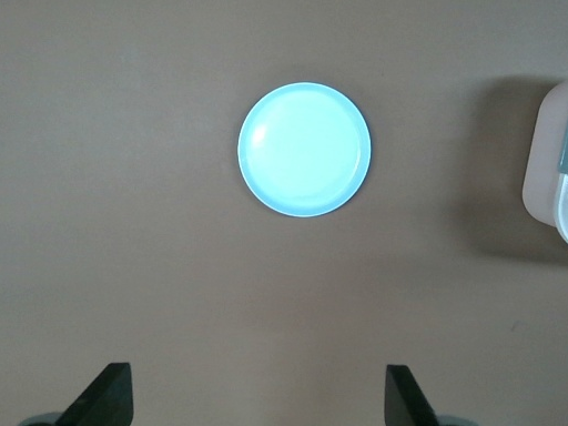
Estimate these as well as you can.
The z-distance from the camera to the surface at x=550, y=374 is 647 mm.
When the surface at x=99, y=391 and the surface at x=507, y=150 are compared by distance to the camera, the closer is the surface at x=99, y=391.
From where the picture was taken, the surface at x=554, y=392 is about 651 mm away.
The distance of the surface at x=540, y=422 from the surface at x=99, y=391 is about 754 mm.
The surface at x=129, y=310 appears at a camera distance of 668 mm.
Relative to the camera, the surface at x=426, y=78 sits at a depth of 602 mm.
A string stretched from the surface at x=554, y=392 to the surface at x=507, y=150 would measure 383 mm.
